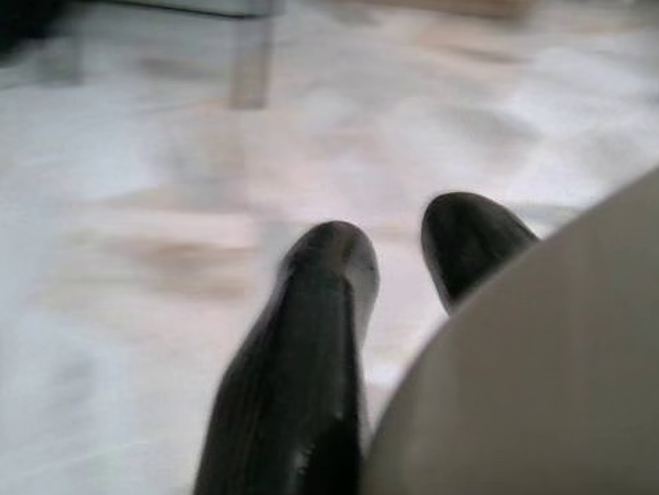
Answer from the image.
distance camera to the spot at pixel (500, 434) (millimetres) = 62
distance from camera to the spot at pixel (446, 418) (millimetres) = 67
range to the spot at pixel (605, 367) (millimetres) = 61
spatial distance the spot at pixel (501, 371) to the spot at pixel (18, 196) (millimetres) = 1031
